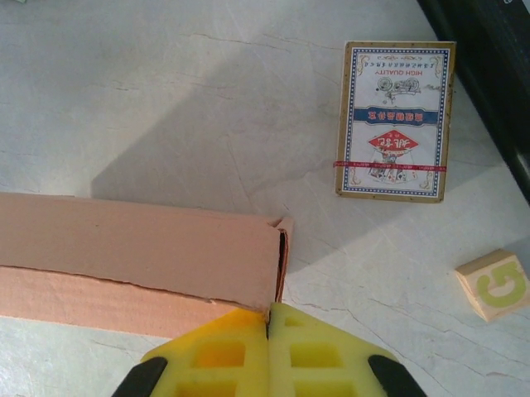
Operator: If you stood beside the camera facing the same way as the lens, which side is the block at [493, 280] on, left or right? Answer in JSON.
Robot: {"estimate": "right"}
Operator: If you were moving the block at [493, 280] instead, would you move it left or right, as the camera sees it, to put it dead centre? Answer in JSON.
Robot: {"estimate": "left"}
